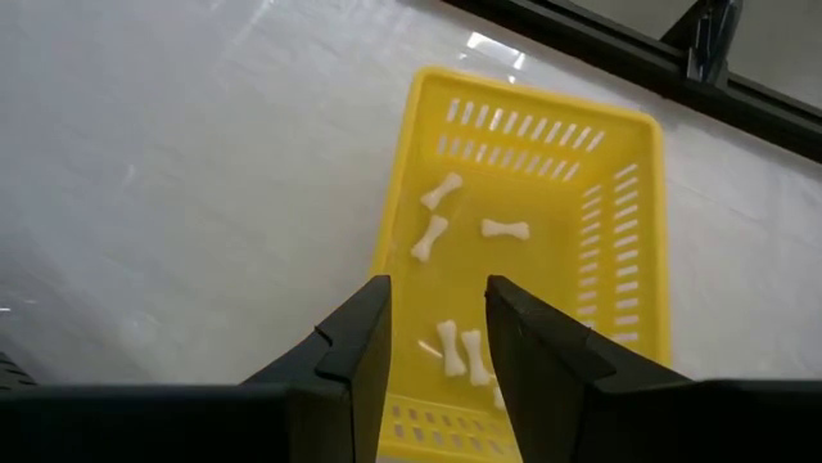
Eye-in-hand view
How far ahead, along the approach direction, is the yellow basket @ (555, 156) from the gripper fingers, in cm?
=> about 11.5cm
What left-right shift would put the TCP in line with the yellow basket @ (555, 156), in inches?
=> right by 2.5in
